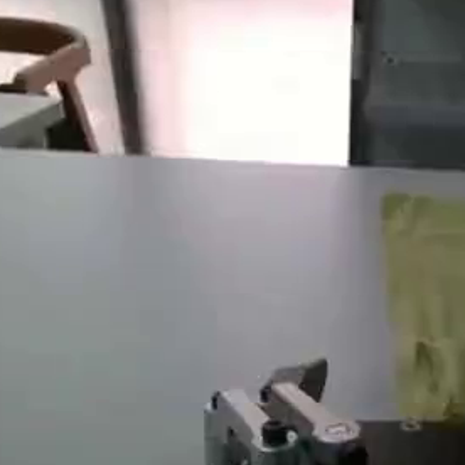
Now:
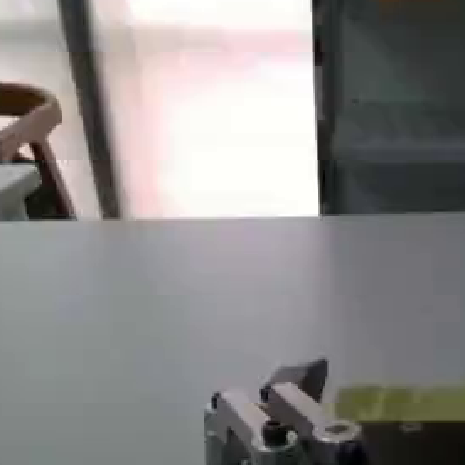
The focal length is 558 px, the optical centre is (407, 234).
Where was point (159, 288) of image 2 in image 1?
[176, 228]
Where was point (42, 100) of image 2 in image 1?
[72, 40]
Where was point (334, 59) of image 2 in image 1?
[373, 17]
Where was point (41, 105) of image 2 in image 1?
[69, 45]
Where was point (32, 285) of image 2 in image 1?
[44, 215]
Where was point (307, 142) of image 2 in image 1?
[337, 101]
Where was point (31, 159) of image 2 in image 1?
[57, 97]
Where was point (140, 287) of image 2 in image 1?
[157, 225]
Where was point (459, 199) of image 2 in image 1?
out of view
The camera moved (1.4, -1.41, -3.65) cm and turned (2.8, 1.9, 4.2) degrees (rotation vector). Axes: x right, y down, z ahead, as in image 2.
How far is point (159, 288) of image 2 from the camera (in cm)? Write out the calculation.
Match in image 1: (176, 228)
Lens distortion: small
Corrected for the turn = (176, 228) rotated by (-2.8, -1.9, -4.2) degrees = (155, 273)
Parallax in y = 273 − 288 = -15 px
Pixels from centre = 273 − 234 = 39 px
Depth = (focal length × move down − pixels from centre × move ahead) / parallax = (558 × (-1.41) − 39 × (-3.65)) / (-15) = (-786.78 − (-142.35)) / (-15) = -644.43 / (-15) = 43.0 cm
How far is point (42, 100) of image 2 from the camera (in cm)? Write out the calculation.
Match in image 1: (72, 40)
Lens distortion: too large to triangulate
Estimated depth ≈ 140.3 cm
